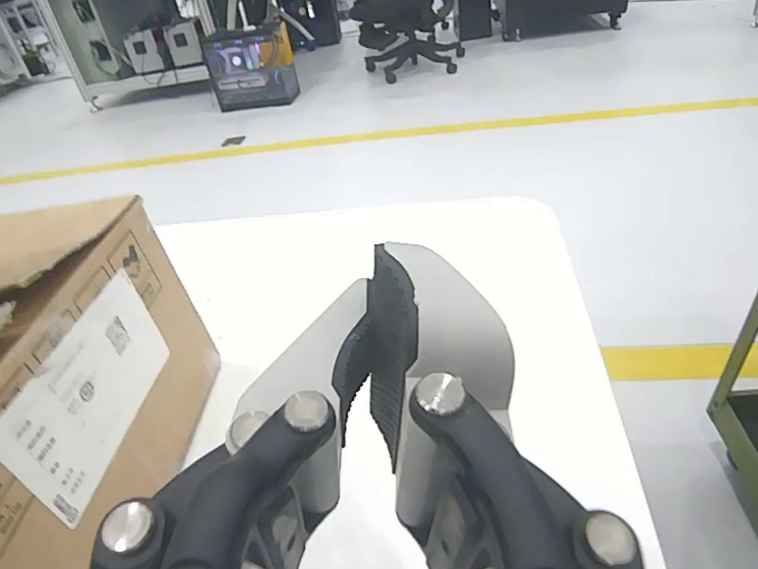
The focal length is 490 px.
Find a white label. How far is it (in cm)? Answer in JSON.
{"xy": [65, 425], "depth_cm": 24.4}
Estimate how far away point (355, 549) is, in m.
0.286
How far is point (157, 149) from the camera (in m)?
2.606
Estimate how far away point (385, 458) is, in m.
0.328
